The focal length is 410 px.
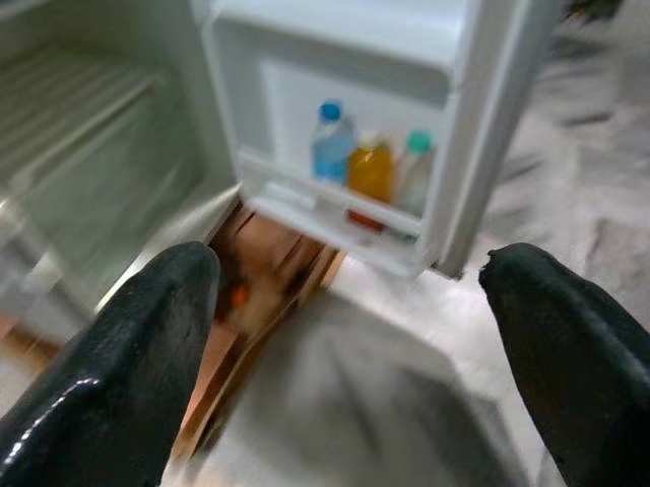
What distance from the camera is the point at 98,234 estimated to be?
526mm

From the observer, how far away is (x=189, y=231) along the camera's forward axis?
0.634 m

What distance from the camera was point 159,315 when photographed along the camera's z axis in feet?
0.224

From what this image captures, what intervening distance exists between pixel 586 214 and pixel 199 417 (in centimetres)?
109.5

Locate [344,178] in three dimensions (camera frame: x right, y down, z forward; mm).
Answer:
(25, -83, 545)

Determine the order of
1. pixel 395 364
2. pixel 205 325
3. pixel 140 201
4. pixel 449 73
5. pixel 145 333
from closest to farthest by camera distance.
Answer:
pixel 145 333
pixel 205 325
pixel 449 73
pixel 140 201
pixel 395 364

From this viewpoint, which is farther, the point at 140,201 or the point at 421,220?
the point at 140,201

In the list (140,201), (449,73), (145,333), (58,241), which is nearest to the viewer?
(145,333)

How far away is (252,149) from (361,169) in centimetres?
21.0

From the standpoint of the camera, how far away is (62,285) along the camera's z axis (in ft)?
1.550

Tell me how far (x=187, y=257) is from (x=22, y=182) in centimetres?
45.9

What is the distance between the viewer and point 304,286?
0.930 meters

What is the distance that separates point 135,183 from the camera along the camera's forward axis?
1.827 feet

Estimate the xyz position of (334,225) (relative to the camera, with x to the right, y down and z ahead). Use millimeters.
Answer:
(14, -23, 630)

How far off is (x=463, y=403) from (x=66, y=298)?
2.380 feet

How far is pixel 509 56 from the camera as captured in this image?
365 mm

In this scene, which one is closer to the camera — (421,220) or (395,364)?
(421,220)

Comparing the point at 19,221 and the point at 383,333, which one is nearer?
the point at 19,221

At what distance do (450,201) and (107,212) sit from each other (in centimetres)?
43.6

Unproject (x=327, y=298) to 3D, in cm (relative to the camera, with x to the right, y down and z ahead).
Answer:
(0.4, 13.9, 96.9)

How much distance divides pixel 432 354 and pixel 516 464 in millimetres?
245

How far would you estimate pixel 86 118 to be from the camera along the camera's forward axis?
1.629 ft

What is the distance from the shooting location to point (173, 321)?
0.240 feet
